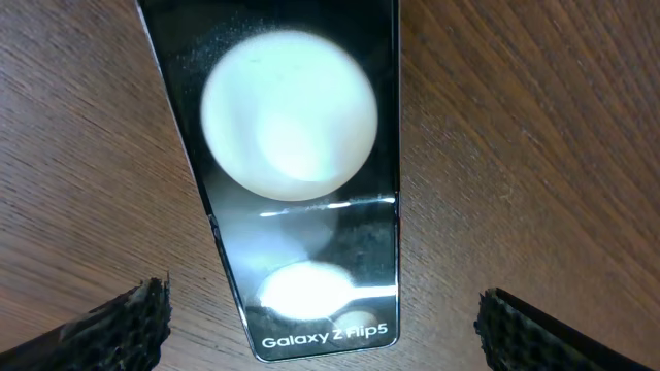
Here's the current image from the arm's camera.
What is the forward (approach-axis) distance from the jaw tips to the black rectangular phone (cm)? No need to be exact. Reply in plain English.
Close to 4 cm.

